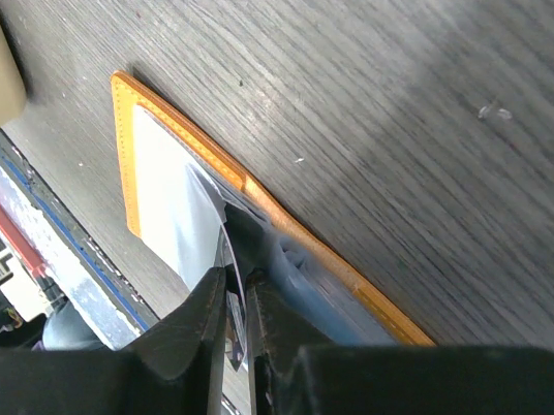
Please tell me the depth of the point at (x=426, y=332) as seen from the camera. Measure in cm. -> 11.3 centimeters
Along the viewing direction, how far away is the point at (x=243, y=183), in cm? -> 12.8 centimeters
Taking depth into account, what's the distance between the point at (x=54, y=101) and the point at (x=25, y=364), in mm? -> 217 millimeters
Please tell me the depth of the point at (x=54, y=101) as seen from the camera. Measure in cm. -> 21.7 centimeters
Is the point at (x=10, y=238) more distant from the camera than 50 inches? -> no
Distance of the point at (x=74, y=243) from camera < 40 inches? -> yes
